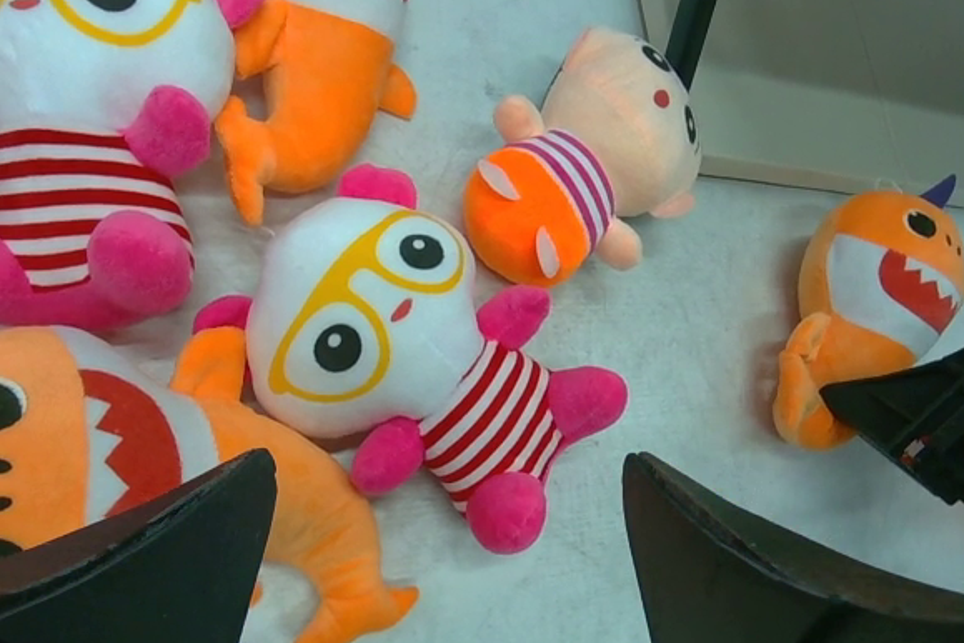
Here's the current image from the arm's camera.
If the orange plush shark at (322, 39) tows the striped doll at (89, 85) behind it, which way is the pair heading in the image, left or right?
Right.
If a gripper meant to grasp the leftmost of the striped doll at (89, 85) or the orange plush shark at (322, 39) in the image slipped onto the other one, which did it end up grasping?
The orange plush shark.
